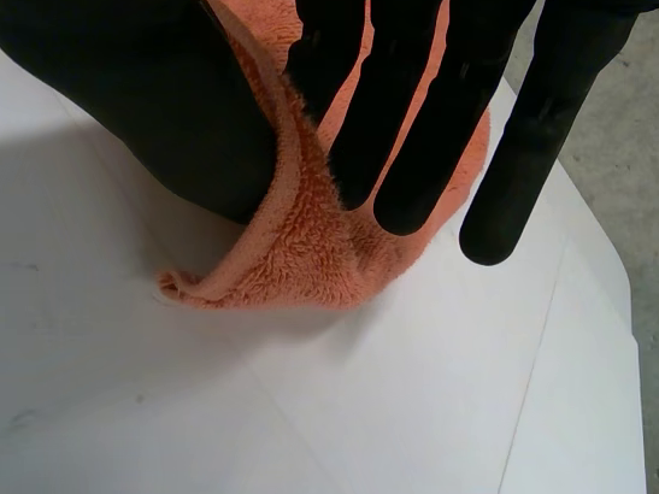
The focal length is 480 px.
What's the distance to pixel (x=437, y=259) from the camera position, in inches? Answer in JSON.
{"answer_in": 10}
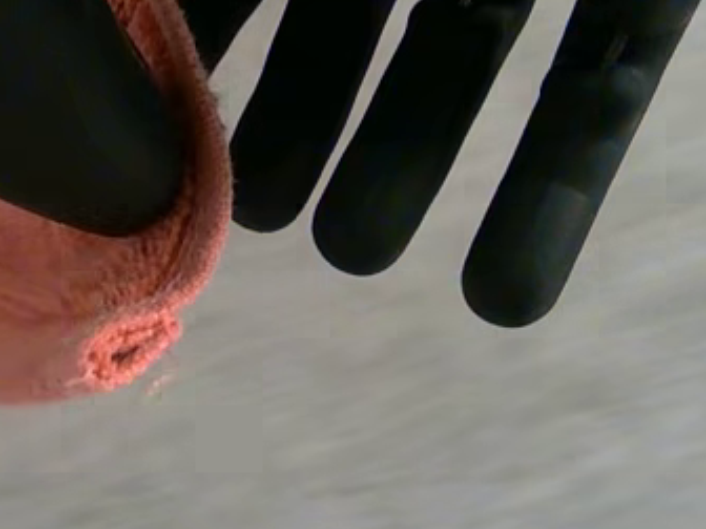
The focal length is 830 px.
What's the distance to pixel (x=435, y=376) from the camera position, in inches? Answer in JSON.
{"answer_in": 22}
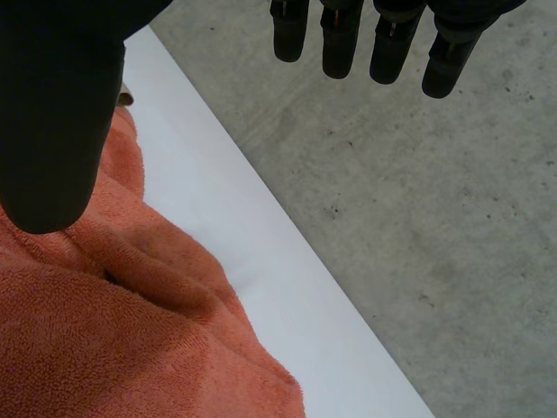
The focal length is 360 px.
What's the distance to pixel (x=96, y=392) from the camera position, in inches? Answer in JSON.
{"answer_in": 7}
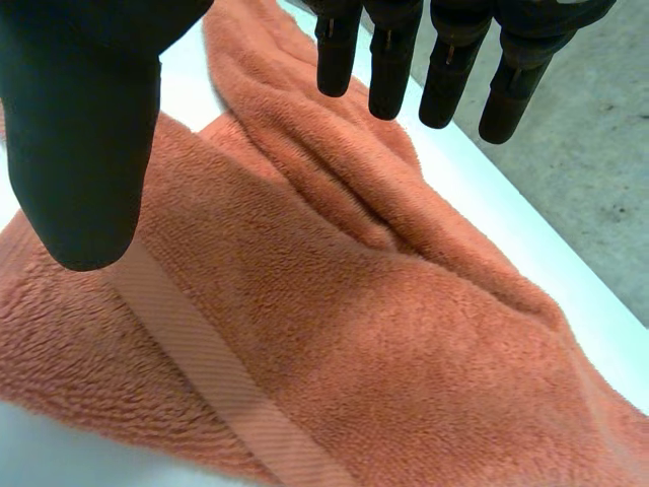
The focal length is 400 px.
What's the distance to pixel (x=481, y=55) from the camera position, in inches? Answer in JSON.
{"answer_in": 24}
